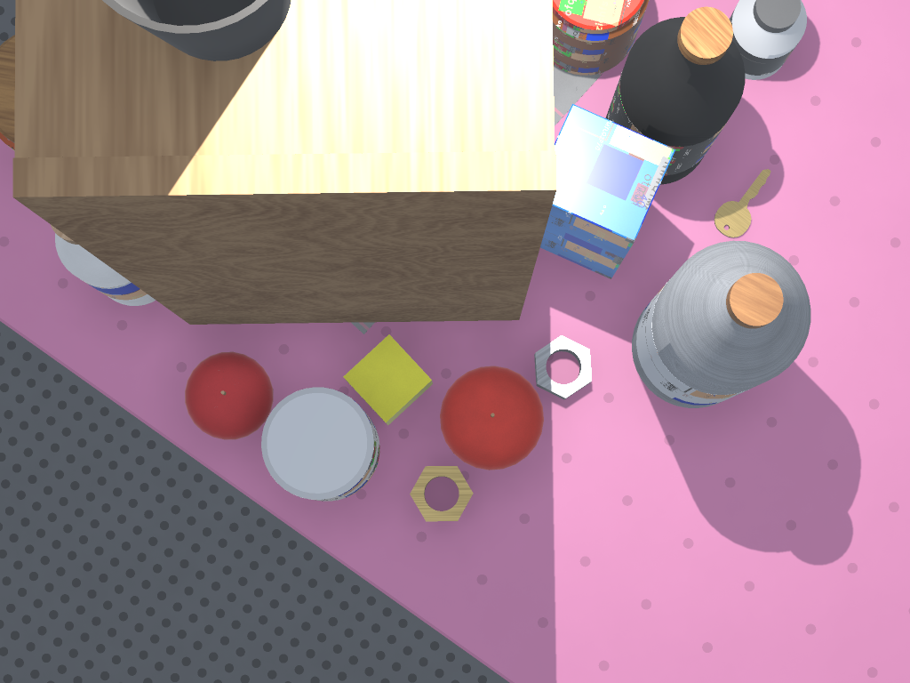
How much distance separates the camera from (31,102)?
881 millimetres

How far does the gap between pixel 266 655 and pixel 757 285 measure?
118.8 cm

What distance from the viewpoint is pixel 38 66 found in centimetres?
88.2

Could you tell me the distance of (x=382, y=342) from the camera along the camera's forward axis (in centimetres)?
140.4

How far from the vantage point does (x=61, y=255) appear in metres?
1.306

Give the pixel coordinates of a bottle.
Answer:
(681, 86)

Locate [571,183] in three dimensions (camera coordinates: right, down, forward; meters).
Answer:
(0.072, -0.098, 1.257)

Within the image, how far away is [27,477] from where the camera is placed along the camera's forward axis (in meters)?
2.219

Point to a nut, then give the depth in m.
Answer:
[427,478], 1.418 m

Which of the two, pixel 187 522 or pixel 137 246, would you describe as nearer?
pixel 137 246

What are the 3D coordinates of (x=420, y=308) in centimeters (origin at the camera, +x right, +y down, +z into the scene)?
(-2.3, -2.2, 135.6)

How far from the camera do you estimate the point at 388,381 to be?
140.1 centimetres

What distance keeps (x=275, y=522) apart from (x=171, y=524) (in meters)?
0.112

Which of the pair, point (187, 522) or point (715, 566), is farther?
point (187, 522)

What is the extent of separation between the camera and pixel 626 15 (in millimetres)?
1333

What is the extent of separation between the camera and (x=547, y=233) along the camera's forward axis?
1.373 metres

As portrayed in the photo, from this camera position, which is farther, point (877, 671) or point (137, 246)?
point (877, 671)

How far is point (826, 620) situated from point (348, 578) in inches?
34.17

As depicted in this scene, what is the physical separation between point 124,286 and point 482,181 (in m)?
0.524
